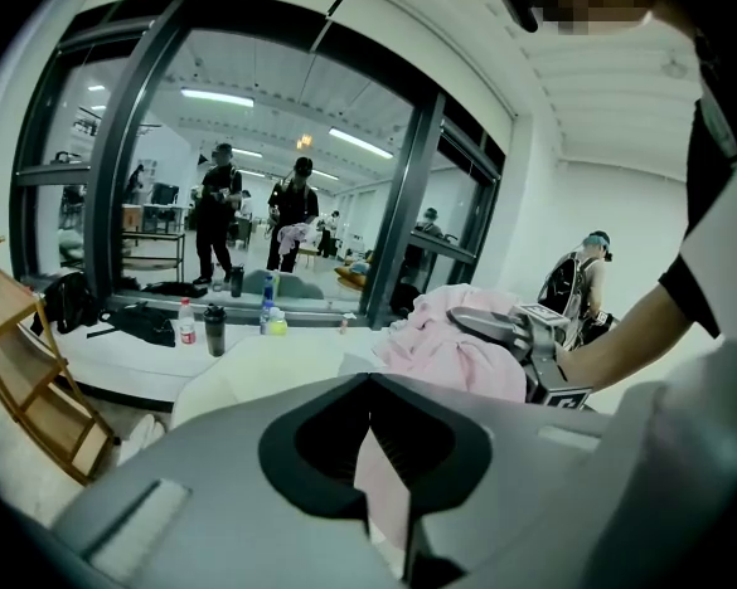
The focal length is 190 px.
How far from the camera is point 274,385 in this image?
575 millimetres

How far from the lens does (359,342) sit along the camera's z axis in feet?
3.51

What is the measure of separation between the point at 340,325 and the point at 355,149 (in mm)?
4296

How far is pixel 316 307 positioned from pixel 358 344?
381mm

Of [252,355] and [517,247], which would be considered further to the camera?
[517,247]

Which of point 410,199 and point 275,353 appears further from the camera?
point 410,199

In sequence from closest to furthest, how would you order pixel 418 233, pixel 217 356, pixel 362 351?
pixel 217 356, pixel 362 351, pixel 418 233

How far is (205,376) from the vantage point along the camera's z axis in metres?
0.45

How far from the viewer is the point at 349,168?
4479mm

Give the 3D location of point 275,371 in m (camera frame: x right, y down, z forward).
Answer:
(-0.314, 0.263, 0.589)

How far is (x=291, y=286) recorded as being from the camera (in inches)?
53.97

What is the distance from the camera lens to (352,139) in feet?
8.00

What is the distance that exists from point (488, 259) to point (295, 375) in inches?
62.56

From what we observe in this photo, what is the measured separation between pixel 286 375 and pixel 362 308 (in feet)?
2.62

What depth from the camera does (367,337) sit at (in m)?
1.14

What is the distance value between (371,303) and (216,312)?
88.5cm

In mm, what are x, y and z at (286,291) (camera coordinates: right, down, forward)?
(-601, -20, 1344)

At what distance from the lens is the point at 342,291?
1873 millimetres

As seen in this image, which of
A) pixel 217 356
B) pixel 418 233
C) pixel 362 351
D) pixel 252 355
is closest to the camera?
pixel 252 355

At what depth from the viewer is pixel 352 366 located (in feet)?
2.44

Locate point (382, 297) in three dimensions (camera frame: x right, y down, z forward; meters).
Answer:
(0.086, 0.020, 1.181)

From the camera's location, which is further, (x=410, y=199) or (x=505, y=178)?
(x=505, y=178)

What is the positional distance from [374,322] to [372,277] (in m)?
0.30
